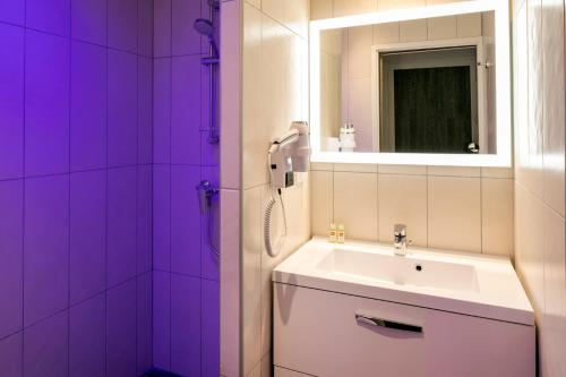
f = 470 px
1. Compared with the vanity cabinet, is the white sink at x=411, y=279 farther from the camera? Return a boolean.
true
2. Is the purple wall tile at x=45, y=247 nearer the camera than the white wall tile at x=250, y=277, or is it the reverse?
the white wall tile
3. Between the spot at x=168, y=1 and the white sink at x=411, y=279, how far is it? A rough figure will do. Don't use digits.
one hundred fifty centimetres
4. Give me the depth of the wall-mounted hair dryer at x=284, y=172. A rough figure will do. Don't use digits.
one hundred forty-three centimetres
